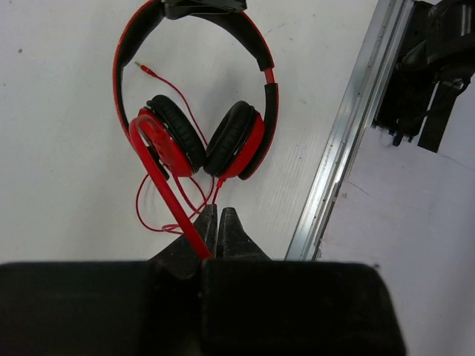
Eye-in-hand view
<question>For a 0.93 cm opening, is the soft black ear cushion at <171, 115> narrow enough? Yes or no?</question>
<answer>no</answer>
